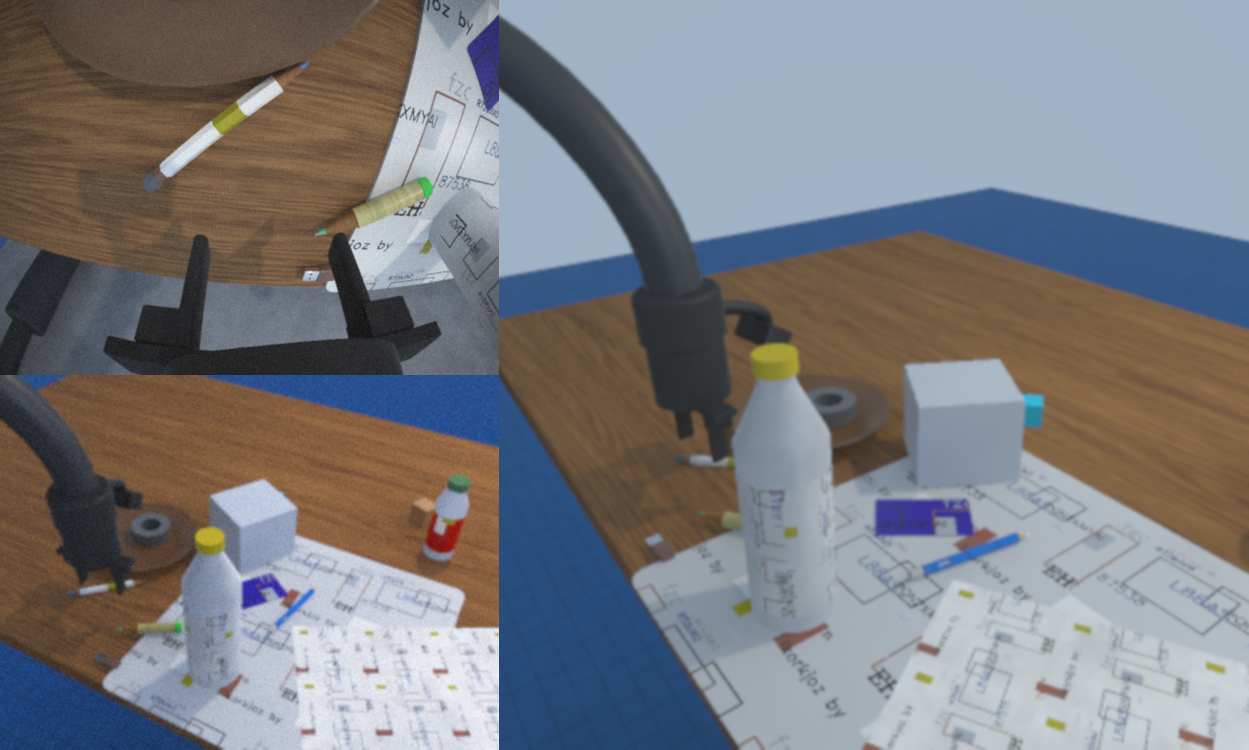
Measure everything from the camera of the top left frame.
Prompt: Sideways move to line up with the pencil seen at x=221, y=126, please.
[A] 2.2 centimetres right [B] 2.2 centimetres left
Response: [B]

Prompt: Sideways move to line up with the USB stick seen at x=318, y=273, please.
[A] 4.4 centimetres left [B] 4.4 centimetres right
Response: [B]

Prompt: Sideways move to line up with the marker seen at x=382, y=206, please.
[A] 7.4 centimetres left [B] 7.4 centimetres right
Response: [B]

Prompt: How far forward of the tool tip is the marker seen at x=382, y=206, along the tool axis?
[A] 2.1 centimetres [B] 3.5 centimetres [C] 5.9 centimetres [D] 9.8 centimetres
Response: [B]

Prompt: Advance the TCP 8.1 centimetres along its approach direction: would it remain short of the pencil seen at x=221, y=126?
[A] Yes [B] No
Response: [B]

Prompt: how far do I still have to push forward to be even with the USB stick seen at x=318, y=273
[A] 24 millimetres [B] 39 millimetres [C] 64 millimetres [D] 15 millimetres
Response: [B]

